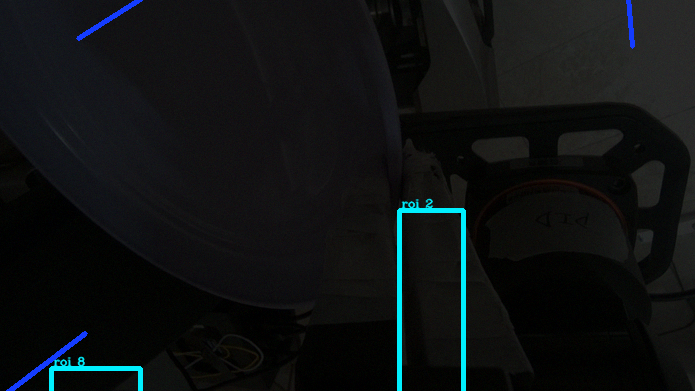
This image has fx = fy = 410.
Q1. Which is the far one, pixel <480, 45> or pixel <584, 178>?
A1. pixel <480, 45>

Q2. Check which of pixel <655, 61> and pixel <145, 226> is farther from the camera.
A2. pixel <655, 61>

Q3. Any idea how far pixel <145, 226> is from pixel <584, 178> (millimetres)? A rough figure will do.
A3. 246

